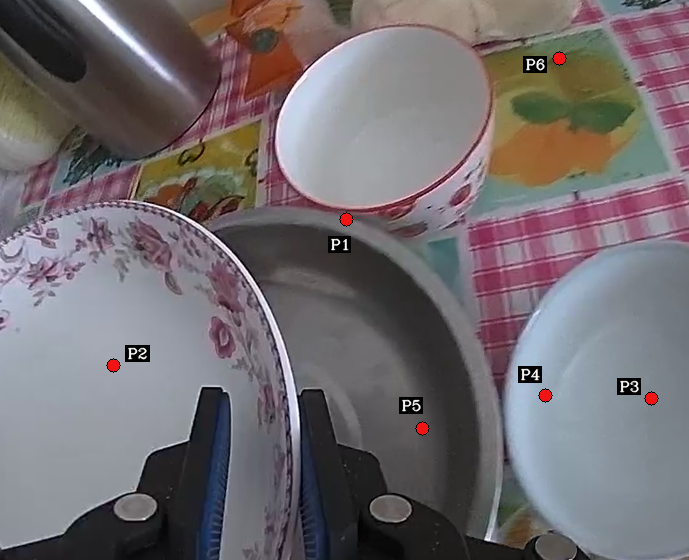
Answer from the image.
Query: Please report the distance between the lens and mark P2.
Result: approximately 6.5 inches
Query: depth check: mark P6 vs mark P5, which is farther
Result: mark P6
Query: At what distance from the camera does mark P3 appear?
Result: approximately 7.4 inches
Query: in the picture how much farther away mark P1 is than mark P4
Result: approximately 1.6 inches
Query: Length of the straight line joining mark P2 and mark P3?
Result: approximately 7.9 inches
